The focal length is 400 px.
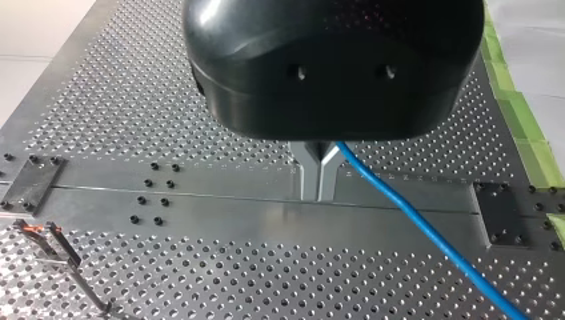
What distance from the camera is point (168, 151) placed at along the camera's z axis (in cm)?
59.8

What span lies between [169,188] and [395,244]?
0.306 metres

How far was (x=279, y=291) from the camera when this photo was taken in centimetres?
46.2

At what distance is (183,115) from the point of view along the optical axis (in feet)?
2.136

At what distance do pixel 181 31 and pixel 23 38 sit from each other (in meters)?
1.368

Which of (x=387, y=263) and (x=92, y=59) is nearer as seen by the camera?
(x=387, y=263)

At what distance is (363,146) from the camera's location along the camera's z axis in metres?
0.613

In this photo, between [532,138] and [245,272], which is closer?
[245,272]

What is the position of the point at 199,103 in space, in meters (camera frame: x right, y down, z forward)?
(-0.145, -0.115, 0.669)

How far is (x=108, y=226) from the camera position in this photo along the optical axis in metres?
0.513

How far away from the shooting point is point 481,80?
721 millimetres

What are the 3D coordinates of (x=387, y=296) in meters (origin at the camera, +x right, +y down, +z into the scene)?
(0.113, 0.141, 0.460)

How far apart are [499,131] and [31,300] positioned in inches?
26.66

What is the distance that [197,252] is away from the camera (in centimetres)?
49.1

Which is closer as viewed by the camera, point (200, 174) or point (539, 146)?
point (200, 174)

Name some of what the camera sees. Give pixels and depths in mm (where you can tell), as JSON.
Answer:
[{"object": "perforated table", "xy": [200, 120], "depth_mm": 642}, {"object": "thin post", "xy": [63, 256], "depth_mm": 346}, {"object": "blue cable", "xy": [427, 226]}]

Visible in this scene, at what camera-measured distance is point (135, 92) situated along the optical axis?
0.684 m

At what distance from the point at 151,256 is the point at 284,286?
0.164 metres
